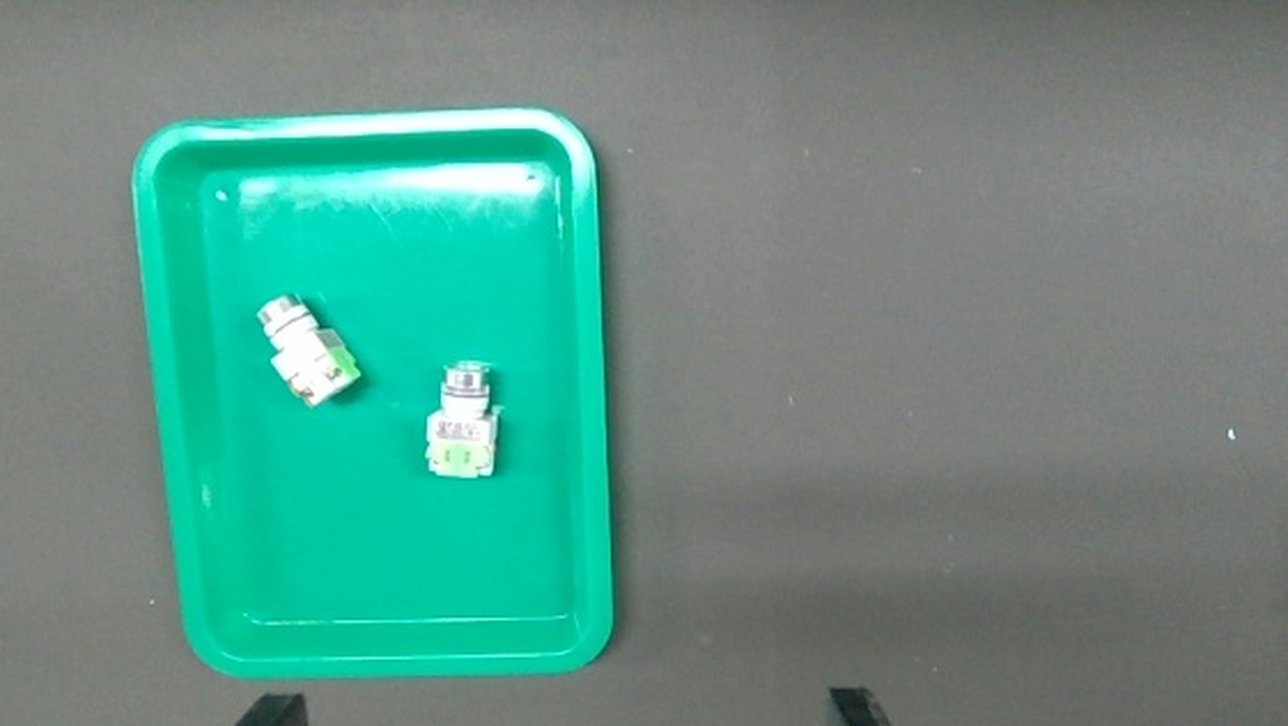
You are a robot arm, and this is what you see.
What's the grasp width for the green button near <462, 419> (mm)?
Roughly 40 millimetres.
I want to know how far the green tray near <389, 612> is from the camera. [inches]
Roughly 22 inches.
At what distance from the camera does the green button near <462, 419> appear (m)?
Roughly 0.52 metres.
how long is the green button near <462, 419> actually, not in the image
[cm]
Roughly 7 centimetres.
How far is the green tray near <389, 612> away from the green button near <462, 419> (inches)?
Roughly 6 inches.
